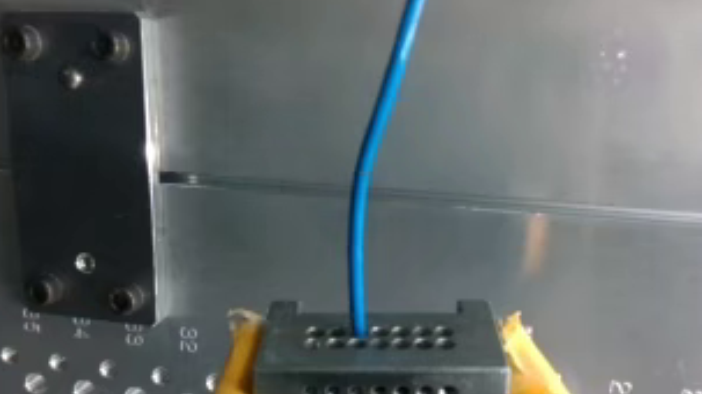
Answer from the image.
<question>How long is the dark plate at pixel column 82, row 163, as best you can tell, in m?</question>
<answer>Somewhere around 0.097 m.</answer>
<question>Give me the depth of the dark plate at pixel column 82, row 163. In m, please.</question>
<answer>I'd say 0.225 m.</answer>
